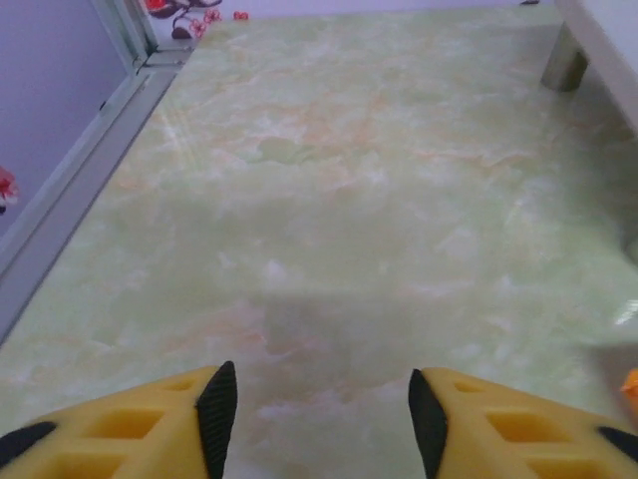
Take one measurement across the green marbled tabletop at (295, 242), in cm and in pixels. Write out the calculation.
True size: about 30.6 cm
Edge pixels: (71, 242), (620, 242)
Size in pixels = 620 - 71 = 549 px
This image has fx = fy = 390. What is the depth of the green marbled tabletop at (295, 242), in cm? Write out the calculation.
Distance from the camera = focal length * true size / size in pixels = 390 * 30.6 / 549 = 21.7 cm
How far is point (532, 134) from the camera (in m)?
0.253
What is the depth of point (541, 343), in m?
0.169
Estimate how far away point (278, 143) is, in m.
0.274
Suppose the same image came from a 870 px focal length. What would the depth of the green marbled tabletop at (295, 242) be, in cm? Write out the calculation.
Distance from the camera = focal length * true size / size in pixels = 870 * 30.6 / 549 = 48.5 cm
